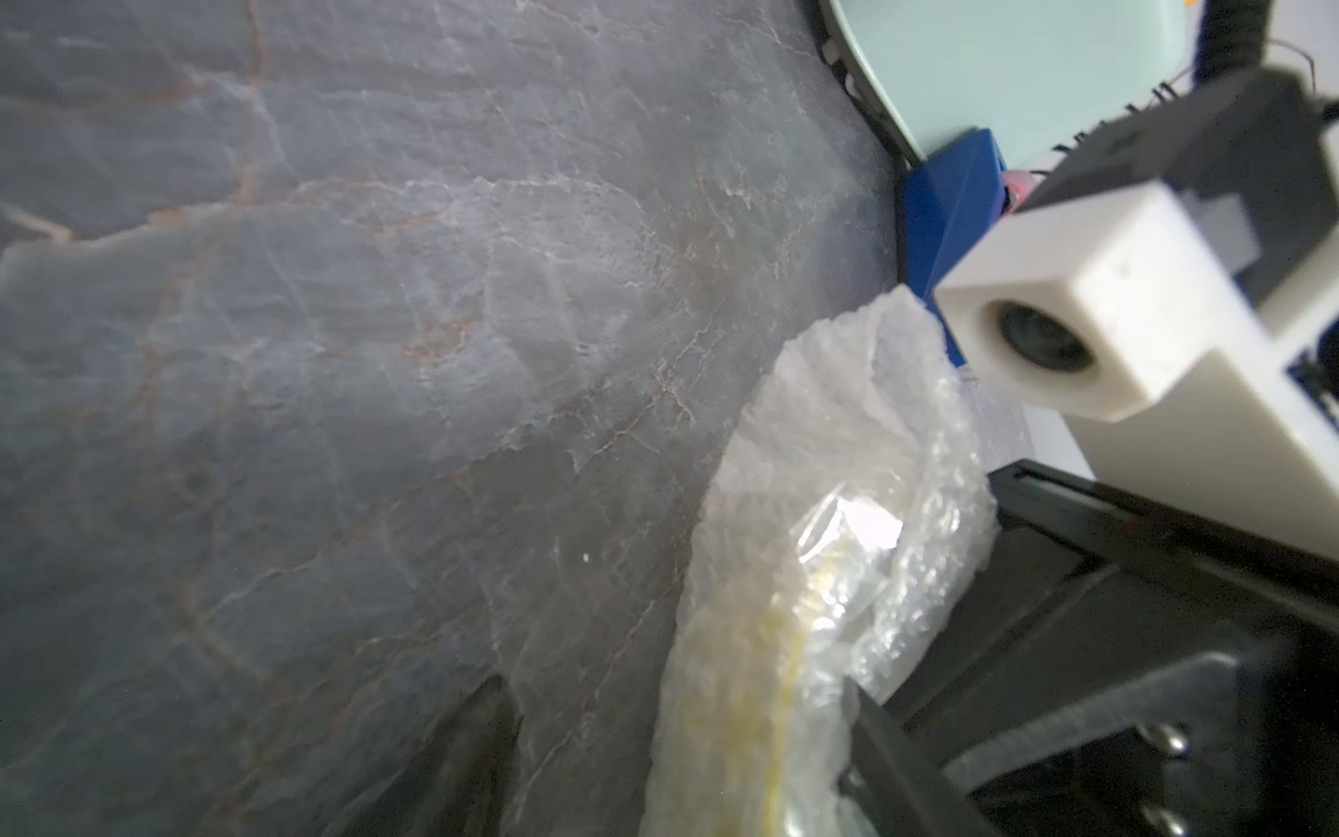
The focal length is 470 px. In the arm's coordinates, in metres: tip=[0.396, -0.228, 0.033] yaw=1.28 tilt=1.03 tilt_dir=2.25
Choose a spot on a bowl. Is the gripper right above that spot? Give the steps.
Bowl: pixel (796, 637)
Going straight down, the gripper lands at: (666, 687)
Error right in the image: about 0.003 m
Error up in the image: about 0.010 m
Image right, in the arm's axes = (cos(yaw), sin(yaw)) = (cos(1.28), sin(1.28)) = (0.287, 0.958)
Image up, in the arm's axes = (-sin(yaw), cos(yaw)) = (-0.958, 0.287)
Move = error right * image right + error up * image up = 0.003 * (0.287, 0.958) + 0.010 * (-0.958, 0.287) = (-0.009, 0.006) m
New position = tip + move = (0.396, -0.228) + (-0.009, 0.006) = (0.387, -0.222) m
Distance to move = sqrt((-0.009)^2 + 0.006^2) = 0.011 m
Lined up (within 0.02 m)? 0.011 < 0.02, so yes
